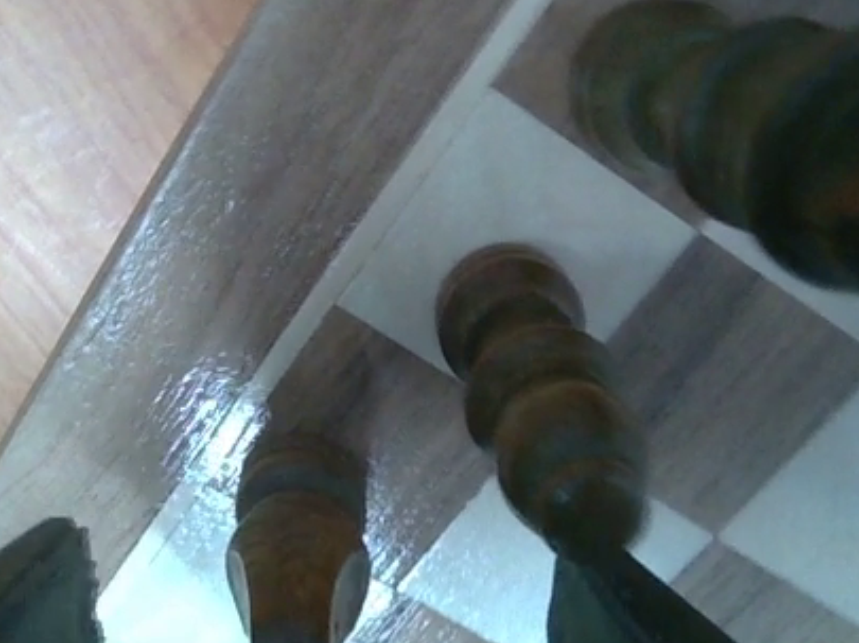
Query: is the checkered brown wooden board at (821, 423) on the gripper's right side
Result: yep
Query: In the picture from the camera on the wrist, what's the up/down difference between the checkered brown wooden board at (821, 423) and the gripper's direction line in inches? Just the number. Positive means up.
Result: 0.4
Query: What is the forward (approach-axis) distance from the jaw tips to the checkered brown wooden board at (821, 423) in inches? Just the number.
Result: 0.6
